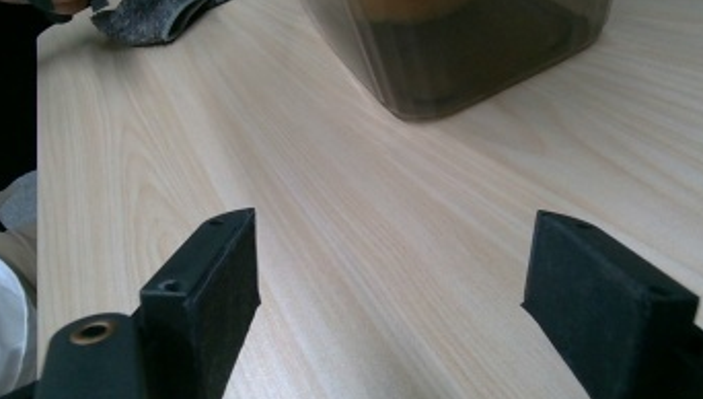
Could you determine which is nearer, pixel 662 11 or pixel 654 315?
pixel 654 315

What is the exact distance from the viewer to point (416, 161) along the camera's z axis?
216mm

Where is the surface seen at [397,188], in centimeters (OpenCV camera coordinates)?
(2.1, -0.5, 20.7)

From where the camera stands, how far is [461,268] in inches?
6.66

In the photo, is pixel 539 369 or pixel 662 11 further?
pixel 662 11

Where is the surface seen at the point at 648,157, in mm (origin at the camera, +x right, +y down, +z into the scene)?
(120, -17, 179)

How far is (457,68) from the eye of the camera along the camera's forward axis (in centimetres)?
20.9

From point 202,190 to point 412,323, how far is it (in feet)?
0.477

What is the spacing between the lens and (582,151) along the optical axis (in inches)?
7.53

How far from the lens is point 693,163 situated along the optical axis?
172mm

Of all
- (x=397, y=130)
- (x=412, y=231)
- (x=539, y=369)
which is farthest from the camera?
(x=397, y=130)

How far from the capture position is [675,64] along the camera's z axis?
0.685 feet

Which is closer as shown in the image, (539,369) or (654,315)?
(654,315)

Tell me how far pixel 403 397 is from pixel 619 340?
8.8cm

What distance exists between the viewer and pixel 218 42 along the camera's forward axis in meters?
0.379

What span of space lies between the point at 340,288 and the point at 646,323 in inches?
4.86

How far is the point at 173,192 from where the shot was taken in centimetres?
25.5

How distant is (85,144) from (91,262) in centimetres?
13.1

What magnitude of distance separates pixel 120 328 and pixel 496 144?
0.590ft

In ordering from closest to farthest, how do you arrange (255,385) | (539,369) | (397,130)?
(539,369) → (255,385) → (397,130)

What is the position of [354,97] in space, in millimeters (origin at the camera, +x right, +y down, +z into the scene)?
(2, -60, 266)

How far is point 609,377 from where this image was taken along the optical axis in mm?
73

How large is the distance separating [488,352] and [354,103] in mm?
164
